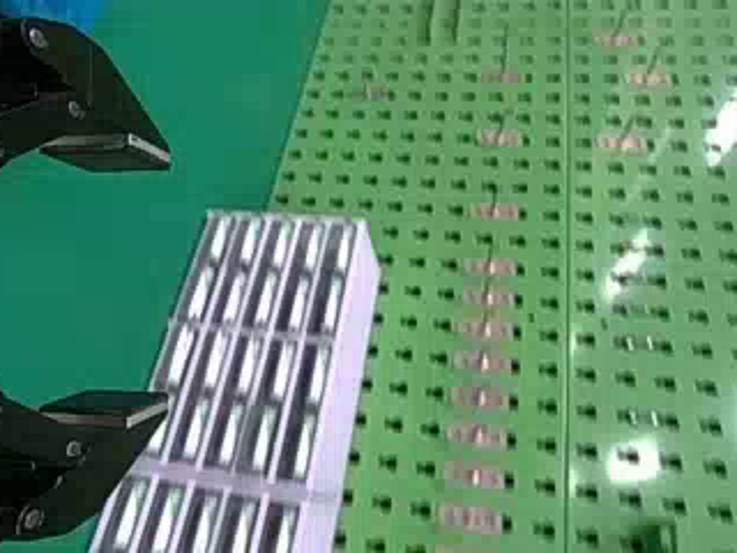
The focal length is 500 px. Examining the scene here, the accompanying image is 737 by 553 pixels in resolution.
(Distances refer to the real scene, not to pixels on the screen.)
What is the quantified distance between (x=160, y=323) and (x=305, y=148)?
444mm

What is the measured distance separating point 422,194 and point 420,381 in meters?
0.313

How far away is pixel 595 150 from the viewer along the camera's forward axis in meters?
0.810

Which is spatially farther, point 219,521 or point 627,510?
point 627,510

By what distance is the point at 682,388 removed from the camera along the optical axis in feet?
2.061

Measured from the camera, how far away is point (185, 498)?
0.517m

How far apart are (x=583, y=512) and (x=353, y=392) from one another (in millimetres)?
316

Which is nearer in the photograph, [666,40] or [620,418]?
[620,418]

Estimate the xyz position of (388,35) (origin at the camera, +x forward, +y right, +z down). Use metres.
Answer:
(1.012, 0.040, -0.490)

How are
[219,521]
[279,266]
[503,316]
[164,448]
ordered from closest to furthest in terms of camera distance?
[219,521] < [164,448] < [279,266] < [503,316]

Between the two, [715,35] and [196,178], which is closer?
[196,178]

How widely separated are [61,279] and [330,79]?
0.683 meters

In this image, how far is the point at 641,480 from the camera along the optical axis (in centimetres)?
59.1

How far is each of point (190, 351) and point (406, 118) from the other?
0.566m

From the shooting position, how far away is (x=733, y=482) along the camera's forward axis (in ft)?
1.880

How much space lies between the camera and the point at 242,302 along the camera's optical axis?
0.611 metres

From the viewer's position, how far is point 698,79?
84.6 centimetres

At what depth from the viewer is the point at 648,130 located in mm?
812

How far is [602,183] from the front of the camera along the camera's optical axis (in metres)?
0.781

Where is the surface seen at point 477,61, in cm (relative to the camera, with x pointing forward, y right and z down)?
(94.8, 21.0, -41.3)

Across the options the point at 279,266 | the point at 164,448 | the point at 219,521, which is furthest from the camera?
the point at 279,266

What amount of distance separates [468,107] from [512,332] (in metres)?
0.432

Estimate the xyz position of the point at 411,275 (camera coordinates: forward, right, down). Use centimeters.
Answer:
(76.3, 6.6, -0.2)
